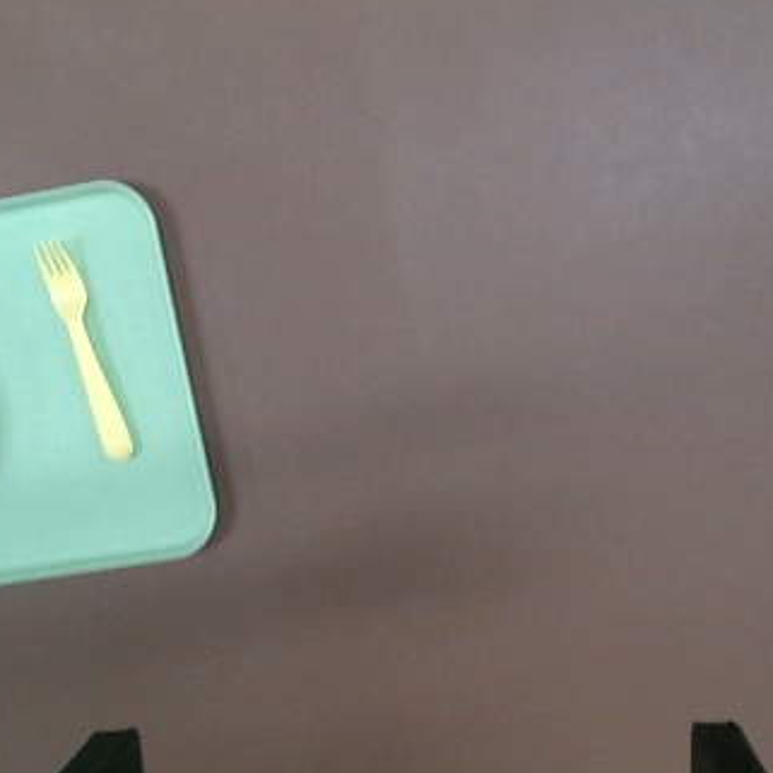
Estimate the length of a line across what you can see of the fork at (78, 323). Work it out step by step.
Real size ~ 15.7 cm
Edge pixels: (52, 244), (124, 459)
Size in the image = sqrt((124 - 52)**2 + (459 - 244)**2) = 227 px
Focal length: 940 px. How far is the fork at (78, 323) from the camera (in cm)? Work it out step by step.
Distance from the camera = focal length * real size / size in the image = 940 * 15.7 / 227 = 65.0 cm
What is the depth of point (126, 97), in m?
0.625
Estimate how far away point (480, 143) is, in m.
0.613
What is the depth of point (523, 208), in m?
0.617
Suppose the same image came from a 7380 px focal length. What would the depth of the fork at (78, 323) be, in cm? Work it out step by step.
Distance from the camera = focal length * real size / size in the image = 7380 * 15.7 / 227 = 510.4 cm
